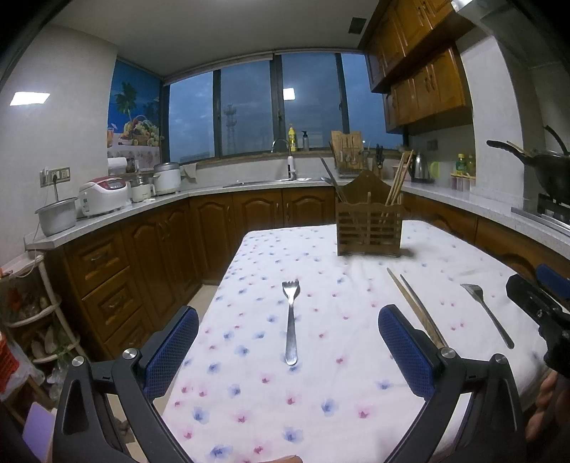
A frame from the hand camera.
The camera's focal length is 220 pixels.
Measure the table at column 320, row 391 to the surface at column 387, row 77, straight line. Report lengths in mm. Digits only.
1934
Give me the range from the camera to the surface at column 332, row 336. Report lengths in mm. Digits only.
249
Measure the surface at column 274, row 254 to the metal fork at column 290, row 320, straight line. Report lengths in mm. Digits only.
252
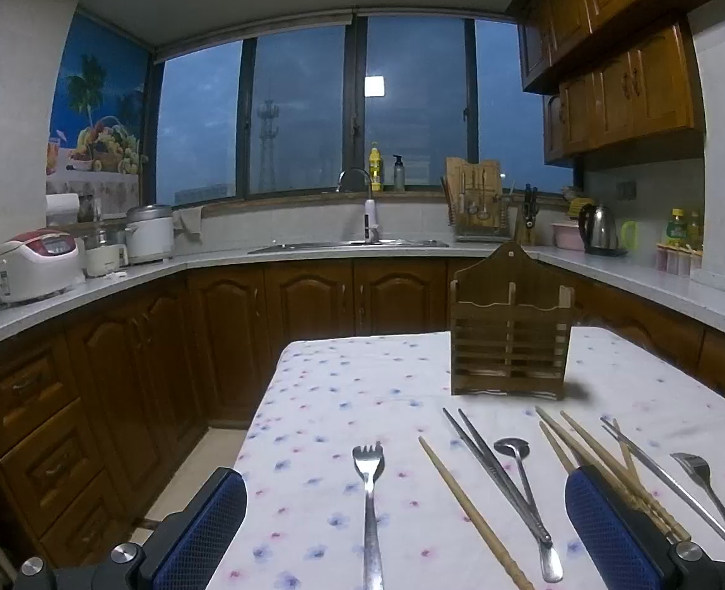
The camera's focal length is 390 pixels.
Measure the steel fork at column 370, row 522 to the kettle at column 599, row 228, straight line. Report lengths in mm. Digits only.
1623
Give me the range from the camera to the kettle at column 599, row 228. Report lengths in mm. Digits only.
1443
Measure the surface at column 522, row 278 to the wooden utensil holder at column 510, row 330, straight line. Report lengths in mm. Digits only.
75
